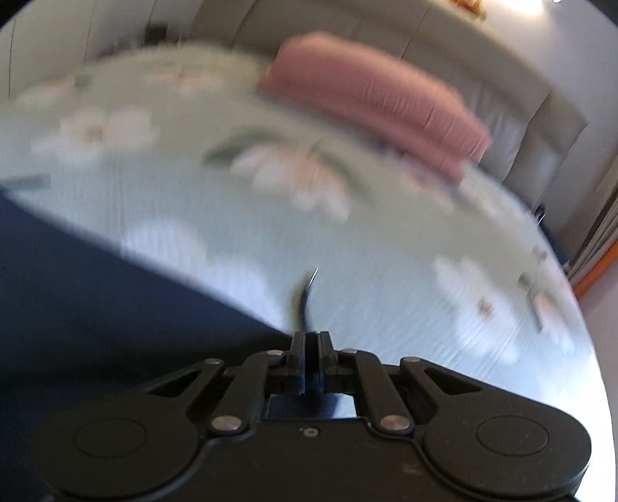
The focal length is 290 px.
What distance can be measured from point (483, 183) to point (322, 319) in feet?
3.226

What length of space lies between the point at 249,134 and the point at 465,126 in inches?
21.59

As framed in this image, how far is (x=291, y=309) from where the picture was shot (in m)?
0.244

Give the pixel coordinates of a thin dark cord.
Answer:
(304,297)

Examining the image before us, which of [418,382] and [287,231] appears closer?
[418,382]

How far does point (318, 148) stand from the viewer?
0.495 m

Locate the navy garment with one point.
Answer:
(96, 301)

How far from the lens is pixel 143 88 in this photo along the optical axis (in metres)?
0.450

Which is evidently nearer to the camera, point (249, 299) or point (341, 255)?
point (249, 299)

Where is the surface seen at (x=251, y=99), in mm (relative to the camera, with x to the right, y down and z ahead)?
(-142, -383, 568)

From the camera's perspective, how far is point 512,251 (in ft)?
1.928

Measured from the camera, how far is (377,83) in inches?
23.26

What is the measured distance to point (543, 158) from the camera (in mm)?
1014

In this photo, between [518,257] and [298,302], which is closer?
[298,302]

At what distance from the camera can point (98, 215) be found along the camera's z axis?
8.59 inches

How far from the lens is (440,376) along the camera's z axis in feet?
0.267

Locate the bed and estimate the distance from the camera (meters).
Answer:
[386, 270], 0.331 meters

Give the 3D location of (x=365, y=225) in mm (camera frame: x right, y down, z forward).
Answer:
(69, -57, 379)

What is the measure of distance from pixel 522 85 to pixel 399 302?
52.45 inches

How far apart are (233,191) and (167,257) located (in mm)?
132
